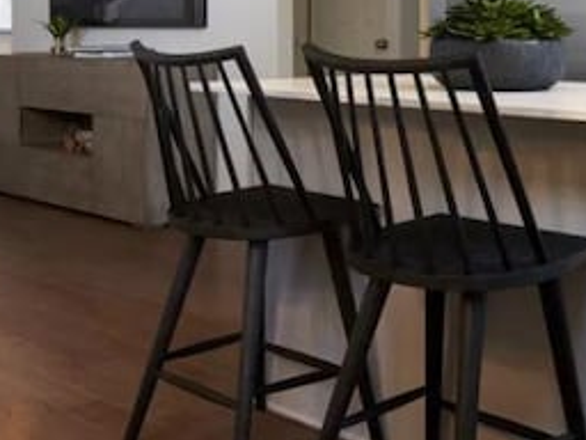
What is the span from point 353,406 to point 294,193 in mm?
564

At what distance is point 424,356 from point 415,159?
0.46 m

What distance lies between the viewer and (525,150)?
7.97 feet

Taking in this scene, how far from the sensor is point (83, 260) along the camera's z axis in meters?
4.87

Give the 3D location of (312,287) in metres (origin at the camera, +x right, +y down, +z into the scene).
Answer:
(0.05, 0.17, 2.90)

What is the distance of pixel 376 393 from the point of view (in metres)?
2.76

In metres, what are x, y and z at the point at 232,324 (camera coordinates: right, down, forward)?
(-0.21, 0.36, 3.85)

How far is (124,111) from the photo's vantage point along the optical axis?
5.68 meters

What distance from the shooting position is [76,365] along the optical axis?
3367 mm

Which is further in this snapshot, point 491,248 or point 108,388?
point 108,388

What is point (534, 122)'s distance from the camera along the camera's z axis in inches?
94.6

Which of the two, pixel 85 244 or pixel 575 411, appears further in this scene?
pixel 85 244

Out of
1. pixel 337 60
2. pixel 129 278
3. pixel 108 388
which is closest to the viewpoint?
pixel 337 60

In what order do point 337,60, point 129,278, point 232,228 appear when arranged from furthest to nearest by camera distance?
point 129,278 → point 232,228 → point 337,60

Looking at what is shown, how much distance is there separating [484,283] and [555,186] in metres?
0.47

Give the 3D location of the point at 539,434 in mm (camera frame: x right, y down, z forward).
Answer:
(499, 434, 2366)

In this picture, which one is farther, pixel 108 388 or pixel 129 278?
pixel 129 278

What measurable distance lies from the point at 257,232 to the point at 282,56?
3.27 metres

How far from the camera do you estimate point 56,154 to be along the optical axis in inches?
243

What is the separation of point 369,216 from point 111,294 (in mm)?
2234

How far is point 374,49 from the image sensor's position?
22.1 ft

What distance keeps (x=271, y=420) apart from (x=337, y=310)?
0.36 m

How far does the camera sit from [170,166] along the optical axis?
2.56m
